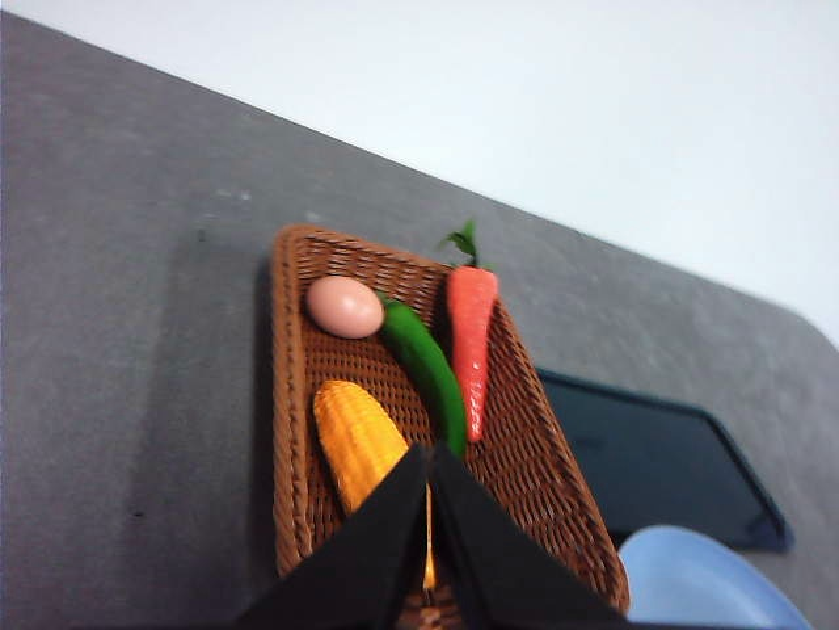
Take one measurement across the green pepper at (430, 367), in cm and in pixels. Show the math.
Actual span ≈ 3.1 cm
Edges: (410, 379), (445, 359)
Span in pixels = √((445 - 410)² + (379 - 359)²) = 40 px
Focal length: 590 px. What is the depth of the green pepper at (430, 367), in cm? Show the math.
Depth = focal length · actual span / span in pixels = 590 · 3.1 / 40 = 45.7 cm
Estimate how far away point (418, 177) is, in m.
0.779
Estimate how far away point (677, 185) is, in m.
0.906
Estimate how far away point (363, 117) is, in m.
0.743
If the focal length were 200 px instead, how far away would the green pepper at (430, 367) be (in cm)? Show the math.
Depth = focal length · actual span / span in pixels = 200 · 3.1 / 40 = 15.5 cm
